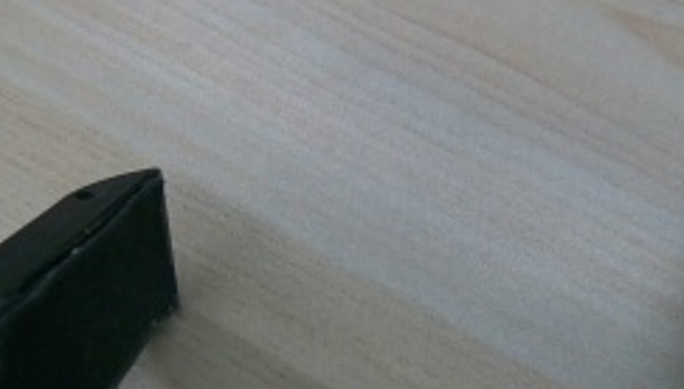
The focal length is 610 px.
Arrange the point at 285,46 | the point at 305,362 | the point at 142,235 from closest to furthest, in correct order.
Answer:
the point at 142,235 < the point at 305,362 < the point at 285,46

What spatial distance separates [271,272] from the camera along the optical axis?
0.367 feet

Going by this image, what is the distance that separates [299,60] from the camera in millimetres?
128

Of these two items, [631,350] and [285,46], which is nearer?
[631,350]

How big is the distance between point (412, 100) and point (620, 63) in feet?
0.145

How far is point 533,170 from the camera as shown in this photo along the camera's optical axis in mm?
113

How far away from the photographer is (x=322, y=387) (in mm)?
103

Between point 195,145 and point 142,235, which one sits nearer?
point 142,235

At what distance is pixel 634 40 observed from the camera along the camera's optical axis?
12.2 centimetres

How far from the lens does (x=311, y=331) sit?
10.7cm

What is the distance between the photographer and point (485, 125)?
0.118 meters

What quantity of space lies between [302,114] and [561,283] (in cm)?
5.9

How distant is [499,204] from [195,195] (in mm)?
57

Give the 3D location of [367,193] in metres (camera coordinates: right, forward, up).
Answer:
(0.005, 0.115, 0.000)

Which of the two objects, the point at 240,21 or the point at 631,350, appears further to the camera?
the point at 240,21

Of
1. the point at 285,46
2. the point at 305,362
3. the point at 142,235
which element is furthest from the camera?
the point at 285,46

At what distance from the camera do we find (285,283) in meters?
0.111

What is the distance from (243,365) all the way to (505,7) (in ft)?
0.292

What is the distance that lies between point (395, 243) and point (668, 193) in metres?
0.052

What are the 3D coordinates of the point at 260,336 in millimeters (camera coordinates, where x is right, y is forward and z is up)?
(-13, 108, -24)

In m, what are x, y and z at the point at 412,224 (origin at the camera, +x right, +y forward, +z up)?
(0.013, 0.112, -0.005)

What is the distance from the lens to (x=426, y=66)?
0.408ft

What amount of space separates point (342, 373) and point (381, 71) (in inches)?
2.34
